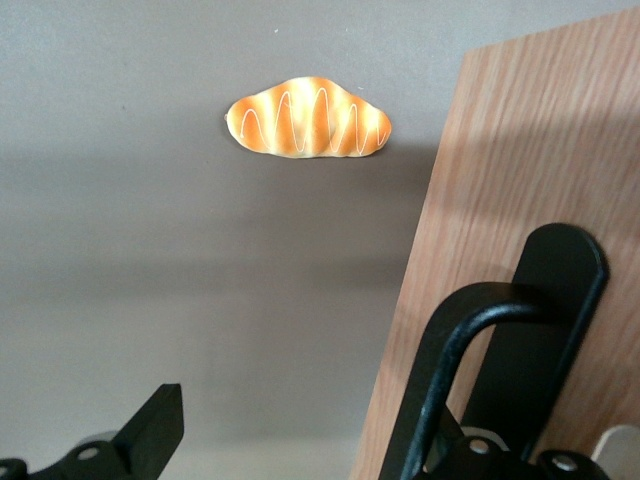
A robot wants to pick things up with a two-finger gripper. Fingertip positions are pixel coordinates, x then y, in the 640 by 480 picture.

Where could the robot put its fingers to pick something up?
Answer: [[310, 167], [311, 65]]

